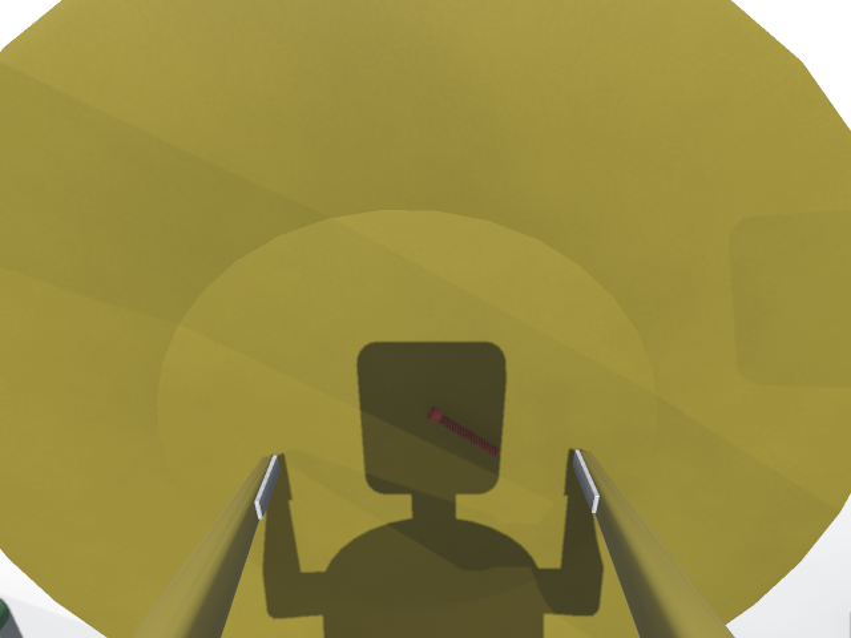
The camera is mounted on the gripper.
**Question:** Horizontal and vertical move so the jaws point at the plate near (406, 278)?
(A) left: 0.5 cm, up: 5.7 cm
(B) left: 0.5 cm, down: 5.7 cm
**Answer:** (A)

**Question:** Report fingertip-to-bolt range.
**Answer:** 1.4 cm

**Question:** Pixel (331, 398) sits on which side of the fingers, left or right?
(A) right
(B) left
**Answer:** (B)

**Question:** How far is pixel (636, 484) displaced sideways from the gripper fingers?
(A) right: 6.9 cm
(B) left: 6.9 cm
**Answer:** (A)

**Question:** gap between jaw tips and pixel (553, 572)?
(A) 12.4 cm
(B) 7.6 cm
**Answer:** (B)

**Question:** In the direction the gripper is pointing, how far off is pixel (331, 398)?
**Answer:** 0.5 cm

**Question:** Vertical offset of pixel (636, 484) w.r.t. gripper axis, tool frame.
**Answer:** down: 1.6 cm

**Question:** depth of the plate
(A) 26.3 cm
(B) 12.3 cm
(C) 120.7 cm
(D) 56.4 cm
**Answer:** (B)

